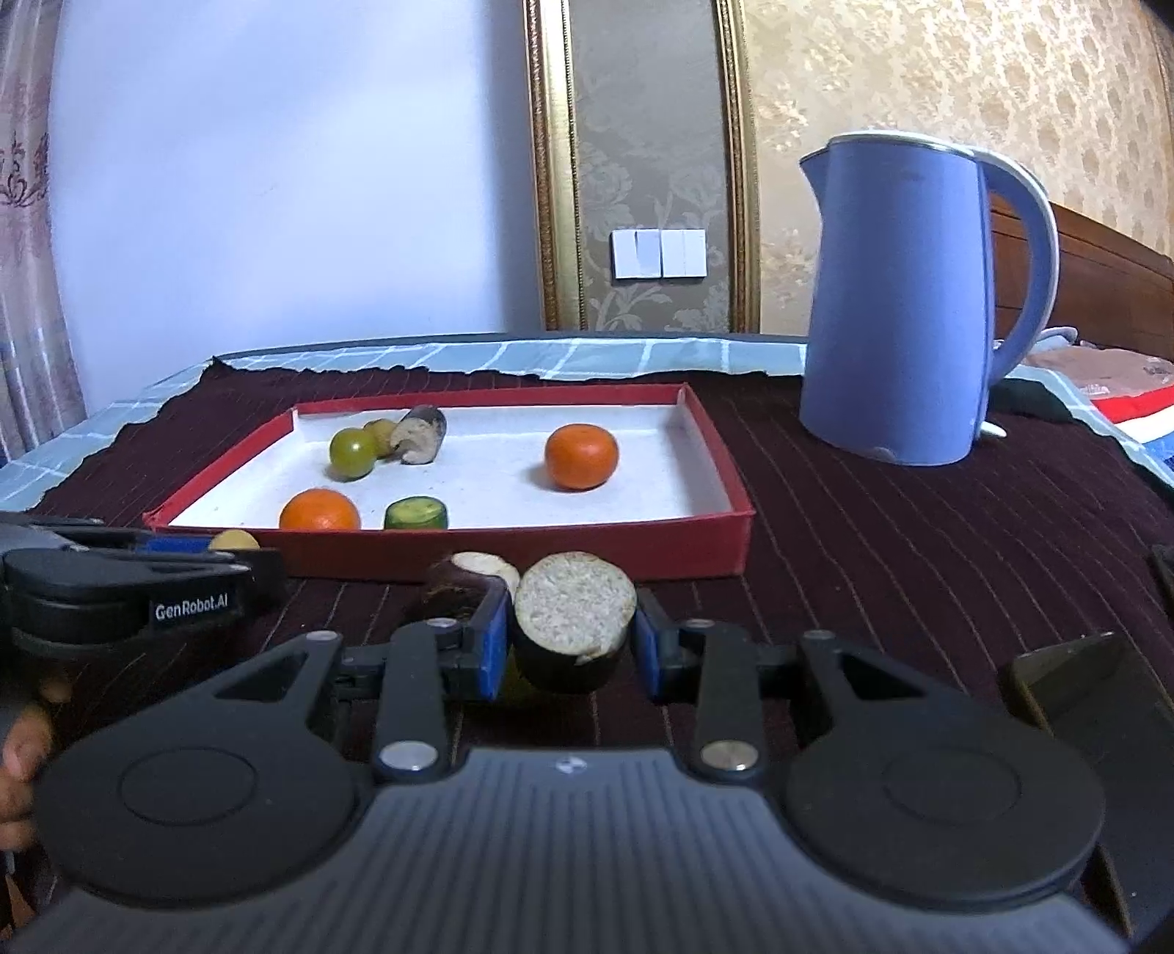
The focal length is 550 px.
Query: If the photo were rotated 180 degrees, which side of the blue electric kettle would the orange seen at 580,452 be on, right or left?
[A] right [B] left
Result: A
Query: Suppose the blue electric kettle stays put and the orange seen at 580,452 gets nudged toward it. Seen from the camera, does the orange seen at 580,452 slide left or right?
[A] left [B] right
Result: B
